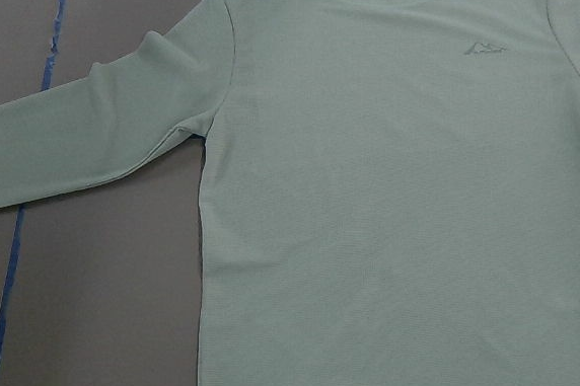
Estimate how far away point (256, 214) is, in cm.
85.9
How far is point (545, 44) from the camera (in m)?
0.941
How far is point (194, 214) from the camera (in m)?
0.858
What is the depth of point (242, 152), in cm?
88.8
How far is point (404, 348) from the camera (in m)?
0.800
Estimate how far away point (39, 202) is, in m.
0.857
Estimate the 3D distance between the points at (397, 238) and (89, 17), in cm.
51.6
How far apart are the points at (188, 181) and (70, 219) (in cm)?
14.5
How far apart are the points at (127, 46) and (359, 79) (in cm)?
31.1
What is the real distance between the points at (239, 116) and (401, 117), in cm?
20.5
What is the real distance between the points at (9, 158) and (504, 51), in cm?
64.5
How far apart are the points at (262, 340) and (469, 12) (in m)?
0.518
